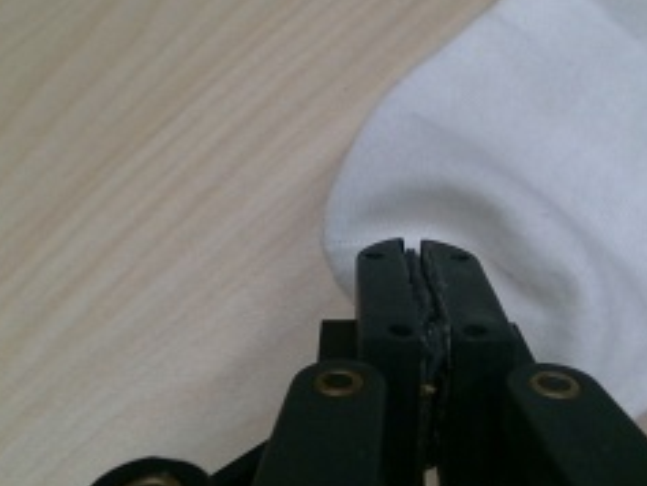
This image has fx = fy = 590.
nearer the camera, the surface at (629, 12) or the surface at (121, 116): The surface at (629, 12).
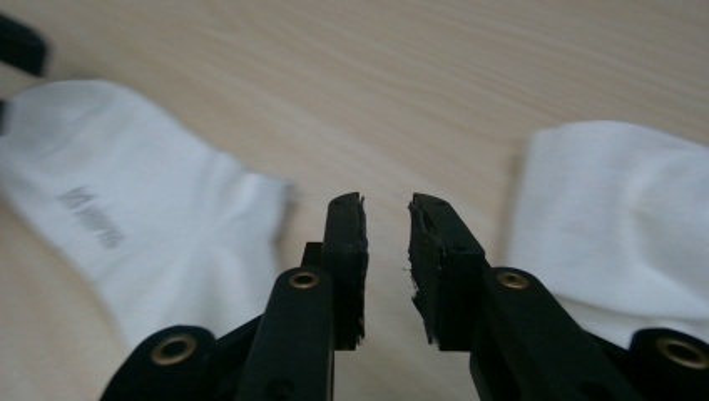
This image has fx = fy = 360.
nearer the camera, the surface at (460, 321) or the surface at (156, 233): The surface at (460, 321).
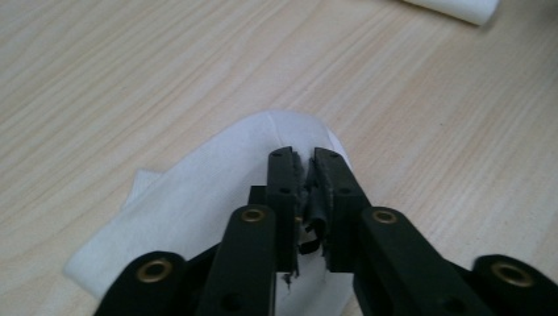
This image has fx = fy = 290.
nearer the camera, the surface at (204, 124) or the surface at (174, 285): The surface at (174, 285).
